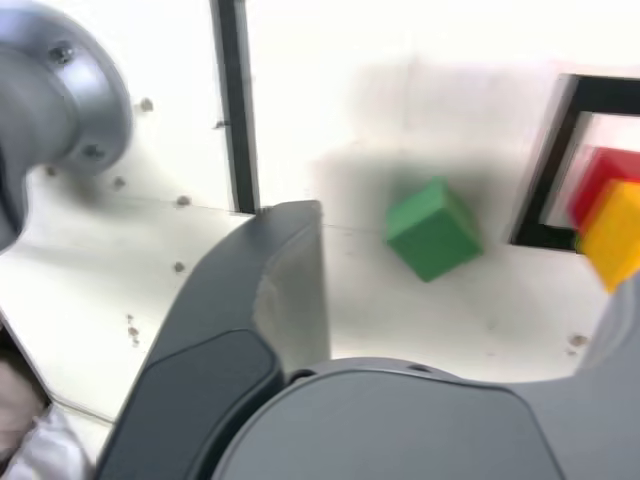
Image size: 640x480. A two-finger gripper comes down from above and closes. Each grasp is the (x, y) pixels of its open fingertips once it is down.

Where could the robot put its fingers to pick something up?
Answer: [[387, 250], [486, 187]]

